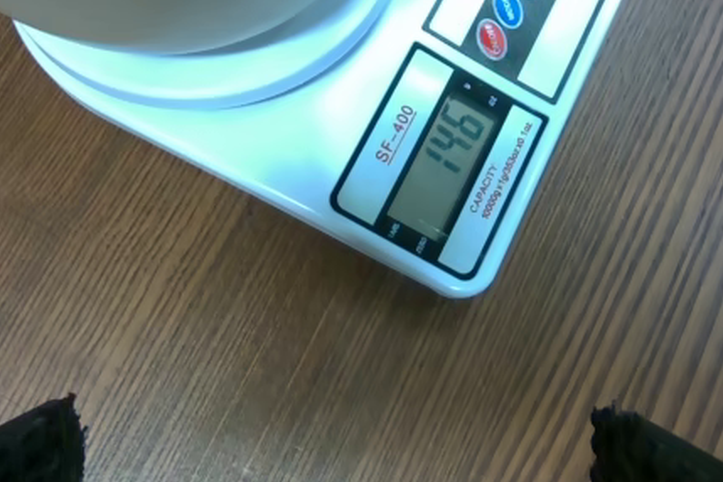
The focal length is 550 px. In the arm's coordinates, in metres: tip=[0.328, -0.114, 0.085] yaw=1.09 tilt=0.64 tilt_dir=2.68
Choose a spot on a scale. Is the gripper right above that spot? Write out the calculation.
Scale: pixel (299, 155)
Spot straight below the gripper: (348, 388)
Gap right in the picture ≈ -0.017 m
Gap up in the picture ≈ 0.077 m
Picture right, in the arm's axes = (cos(yaw), sin(yaw)) = (cos(1.09), sin(1.09)) = (0.462, 0.887)
Picture up, in the arm's axes = (-sin(yaw), cos(yaw)) = (-0.887, 0.462)
Move = gap right × picture right + gap up × picture up = -0.017 × (0.462, 0.887) + 0.077 × (-0.887, 0.462) = (-0.076, 0.020) m
Goal = tip + move = (0.328, -0.114) + (-0.076, 0.020) = (0.252, -0.094) m
Length of the move = √((-0.076)² + 0.020²) = 0.079 m
Lined up (within 0.02 m)? 0.079 ≥ 0.02, so no
